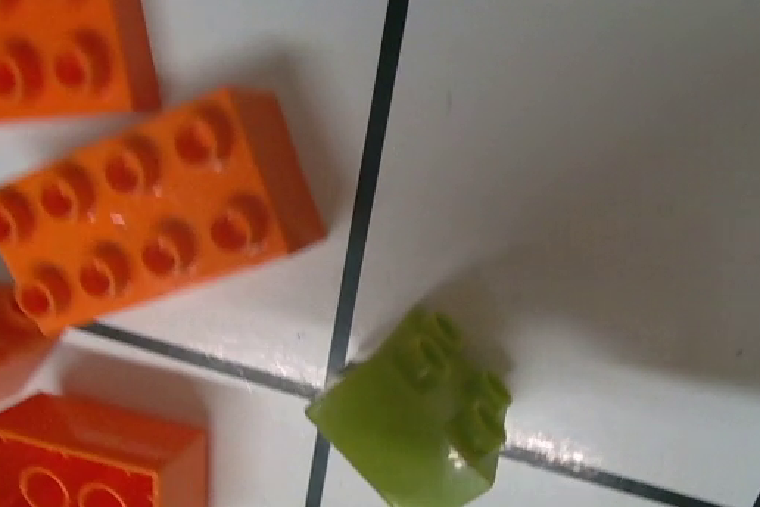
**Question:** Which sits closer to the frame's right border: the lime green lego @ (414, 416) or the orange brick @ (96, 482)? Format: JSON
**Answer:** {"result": "the lime green lego"}

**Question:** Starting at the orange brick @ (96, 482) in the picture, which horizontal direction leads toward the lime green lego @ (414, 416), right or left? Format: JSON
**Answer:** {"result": "right"}

